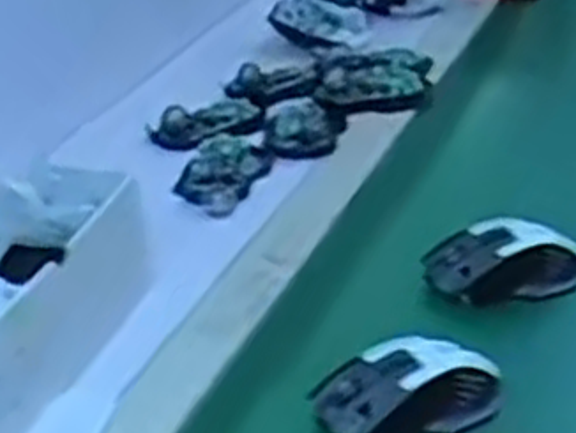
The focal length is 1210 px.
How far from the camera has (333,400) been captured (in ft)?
2.271

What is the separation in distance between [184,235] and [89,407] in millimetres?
251

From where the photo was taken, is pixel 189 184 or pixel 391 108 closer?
pixel 189 184

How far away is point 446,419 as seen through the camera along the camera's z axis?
68.5 cm

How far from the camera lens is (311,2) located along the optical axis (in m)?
1.328

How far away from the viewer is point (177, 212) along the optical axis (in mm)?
986

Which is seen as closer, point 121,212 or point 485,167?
point 121,212

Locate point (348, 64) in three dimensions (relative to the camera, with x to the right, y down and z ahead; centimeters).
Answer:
(5.9, -14.5, 117.4)

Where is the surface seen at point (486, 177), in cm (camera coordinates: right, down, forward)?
(26.0, -5.1, 157.8)

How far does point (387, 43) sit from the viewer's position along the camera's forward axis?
1.243 m

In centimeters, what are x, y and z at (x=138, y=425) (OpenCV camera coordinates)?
(-8.8, 12.2, 71.2)

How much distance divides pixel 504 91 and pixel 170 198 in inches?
23.22

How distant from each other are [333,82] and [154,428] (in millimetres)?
517

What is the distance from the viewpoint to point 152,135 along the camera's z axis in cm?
111.1

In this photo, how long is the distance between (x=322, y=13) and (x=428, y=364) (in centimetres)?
69.5

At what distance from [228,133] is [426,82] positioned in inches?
7.91

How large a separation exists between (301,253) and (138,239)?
12.1cm

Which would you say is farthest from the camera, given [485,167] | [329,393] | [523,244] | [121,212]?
[485,167]

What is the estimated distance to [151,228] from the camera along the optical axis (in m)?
0.942

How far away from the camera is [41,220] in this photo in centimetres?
82.6

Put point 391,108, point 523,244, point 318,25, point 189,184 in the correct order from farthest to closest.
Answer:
point 318,25 > point 391,108 > point 189,184 > point 523,244

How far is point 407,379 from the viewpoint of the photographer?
2.243 feet

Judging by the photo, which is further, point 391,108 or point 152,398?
point 391,108
